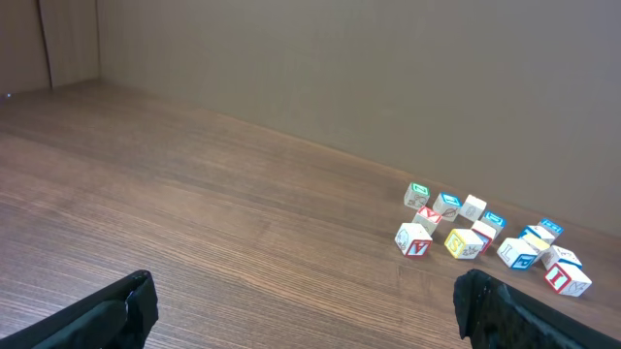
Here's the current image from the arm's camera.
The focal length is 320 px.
The width across the whitish letter cube at (412, 238) works out to 4.3 cm.
The estimated depth of the red-lettered block at (428, 217) from the camera is 43.3 cm.
The whitish letter cube at (412, 238) appears at a camera distance of 38.4 cm.
